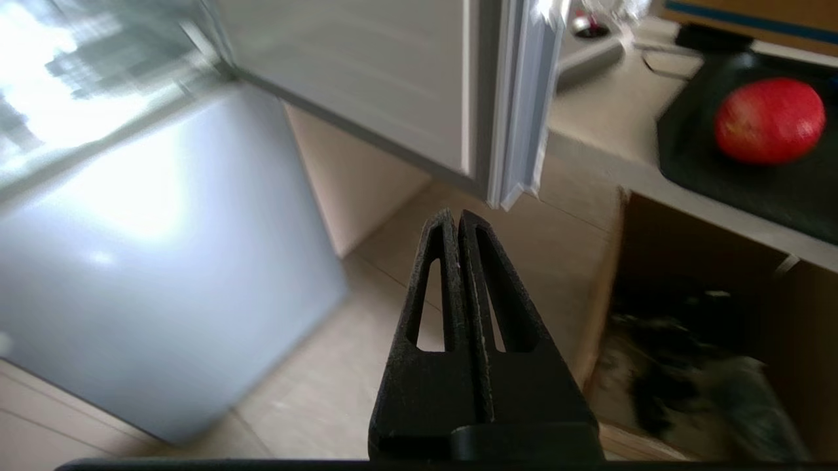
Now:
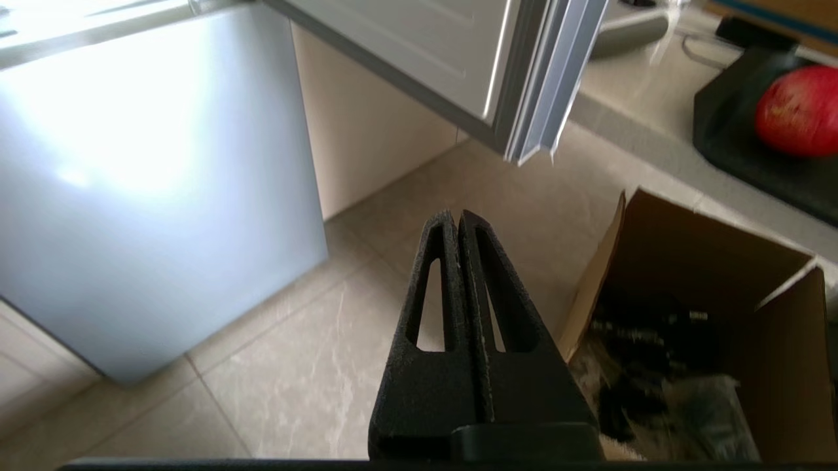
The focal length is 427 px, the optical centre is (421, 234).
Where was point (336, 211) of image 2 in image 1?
[350, 245]
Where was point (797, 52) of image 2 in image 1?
[754, 50]
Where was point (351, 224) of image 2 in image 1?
[366, 255]
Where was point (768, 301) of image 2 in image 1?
[790, 266]
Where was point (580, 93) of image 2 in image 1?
[551, 130]
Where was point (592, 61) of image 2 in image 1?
[558, 96]
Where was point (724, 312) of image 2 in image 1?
[744, 286]
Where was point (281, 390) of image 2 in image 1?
[325, 428]
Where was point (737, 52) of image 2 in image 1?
[696, 59]
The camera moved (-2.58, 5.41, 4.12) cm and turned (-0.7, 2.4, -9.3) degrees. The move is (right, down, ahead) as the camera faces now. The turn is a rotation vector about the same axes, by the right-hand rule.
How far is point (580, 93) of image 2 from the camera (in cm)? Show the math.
In image 1: (551, 130)
Lens distortion: small
Corrected for the turn = (551, 130) rotated by (0.7, -2.4, 9.3) degrees = (547, 147)
Parallax in y = 147 − 93 = 54 px
Pixels from centre = 147 − 234 = -87 px
Depth = (focal length × move down − pixels from centre × move ahead) / parallax = (427 × 5.41 − (-87) × 4.12) / 54 = (2310.07 − (-358.44)) / 54 = 2668.51 / 54 = 49.4 cm
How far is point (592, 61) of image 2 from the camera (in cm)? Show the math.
In image 1: (558, 96)
Lens distortion: small
Corrected for the turn = (558, 96) rotated by (0.7, -2.4, 9.3) degrees = (560, 114)
Parallax in y = 114 − 61 = 53 px
Pixels from centre = 114 − 234 = -120 px
Depth = (focal length × move down − pixels from centre × move ahead) / parallax = (427 × 5.41 − (-120) × 4.12) / 53 = (2310.07 − (-494.4)) / 53 = 2804.47 / 53 = 52.9 cm
